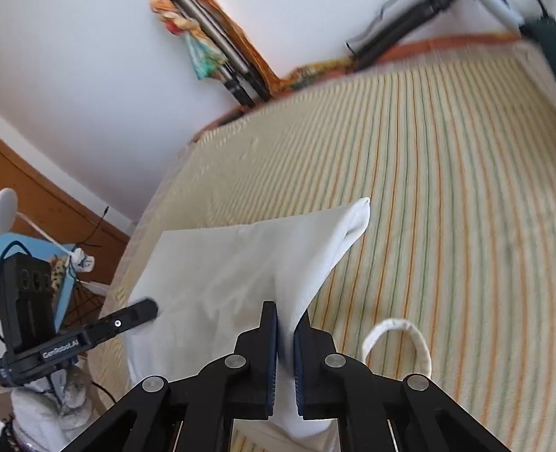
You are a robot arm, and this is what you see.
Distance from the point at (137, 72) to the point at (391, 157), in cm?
about 64.9 centimeters
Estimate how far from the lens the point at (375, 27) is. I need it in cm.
about 32.2 centimeters
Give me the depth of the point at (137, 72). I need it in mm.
about 531 millimeters
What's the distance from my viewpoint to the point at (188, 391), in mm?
about 66 millimeters
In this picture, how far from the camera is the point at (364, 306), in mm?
about 163 millimeters
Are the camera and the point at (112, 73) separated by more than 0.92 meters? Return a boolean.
false
